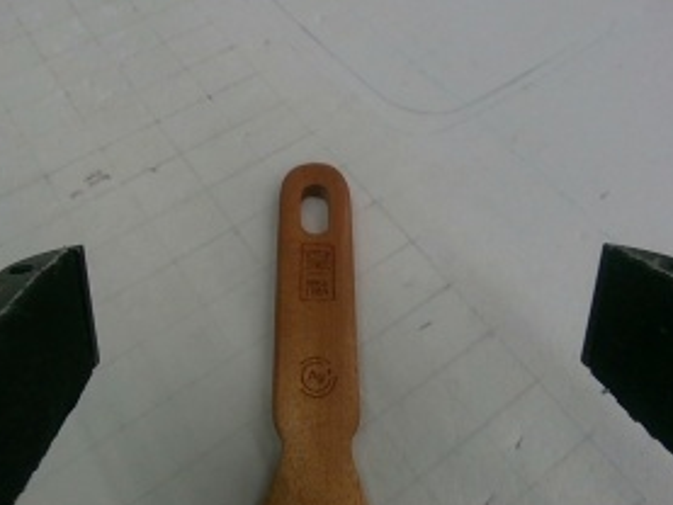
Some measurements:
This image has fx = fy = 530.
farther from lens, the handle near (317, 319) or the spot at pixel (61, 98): the spot at pixel (61, 98)
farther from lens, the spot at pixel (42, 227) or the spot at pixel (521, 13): the spot at pixel (521, 13)
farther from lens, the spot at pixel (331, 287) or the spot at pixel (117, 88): the spot at pixel (117, 88)
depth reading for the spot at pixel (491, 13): 246 mm
